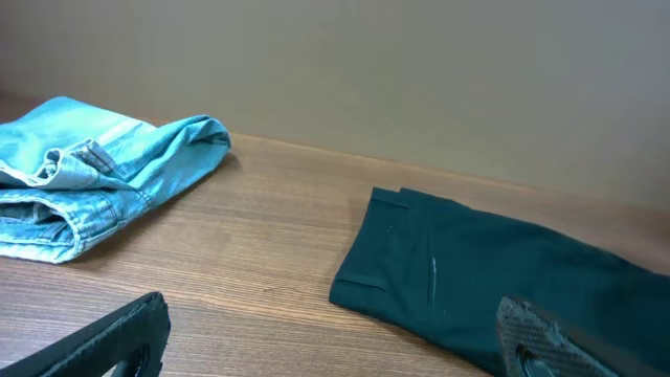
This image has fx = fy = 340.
The distance from the camera to pixel (396, 302) is 32.5 centimetres.
The picture puts pixel (350, 351) at a depth of 27.8 centimetres.
The camera sees pixel (396, 204) at a depth of 48.1 centimetres.
